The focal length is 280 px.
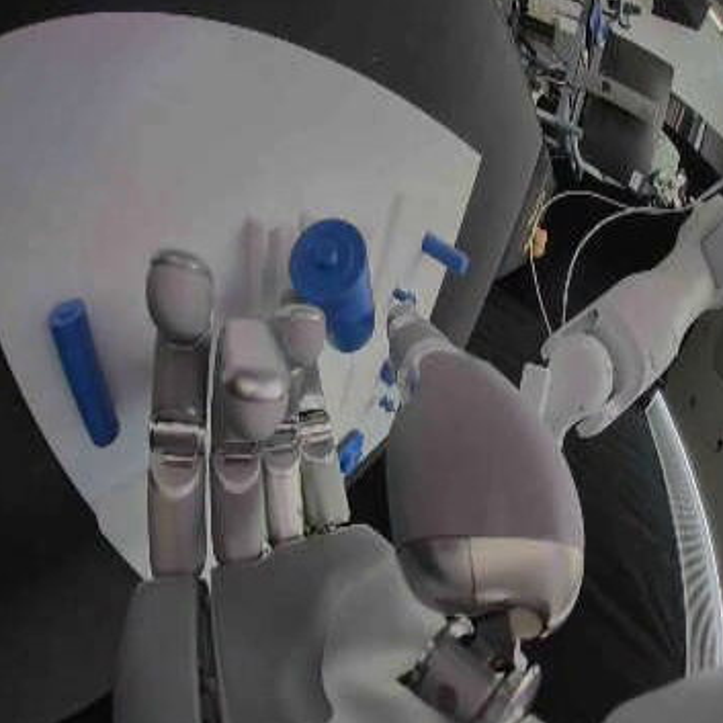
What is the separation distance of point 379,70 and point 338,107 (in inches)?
1.51

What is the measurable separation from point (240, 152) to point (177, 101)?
0.105ft

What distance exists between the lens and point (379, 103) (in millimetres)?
134

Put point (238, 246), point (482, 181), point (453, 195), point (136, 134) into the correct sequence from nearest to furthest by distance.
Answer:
point (136, 134) < point (238, 246) < point (453, 195) < point (482, 181)

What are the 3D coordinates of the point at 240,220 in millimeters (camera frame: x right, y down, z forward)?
(-53, -51, 109)

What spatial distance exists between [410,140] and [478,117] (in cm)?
13.1

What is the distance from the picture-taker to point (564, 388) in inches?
10.05

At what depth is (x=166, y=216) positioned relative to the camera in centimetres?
8.3

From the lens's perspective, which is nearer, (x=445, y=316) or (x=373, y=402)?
(x=373, y=402)

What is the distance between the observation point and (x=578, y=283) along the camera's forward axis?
218.6cm

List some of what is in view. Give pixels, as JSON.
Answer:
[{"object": "white task board", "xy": [93, 148]}, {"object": "blue cylinder", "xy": [334, 281]}, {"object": "blue rod", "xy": [78, 373]}]

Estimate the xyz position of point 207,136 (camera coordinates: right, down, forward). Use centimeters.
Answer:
(-5.7, -6.9, 8.1)

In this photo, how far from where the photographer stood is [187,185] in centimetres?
8.4

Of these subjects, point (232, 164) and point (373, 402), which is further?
point (373, 402)

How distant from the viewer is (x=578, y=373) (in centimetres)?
24.2

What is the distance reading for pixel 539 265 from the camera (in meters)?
2.50

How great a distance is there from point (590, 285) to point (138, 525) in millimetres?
3135

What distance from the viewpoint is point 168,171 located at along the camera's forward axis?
7.6 cm
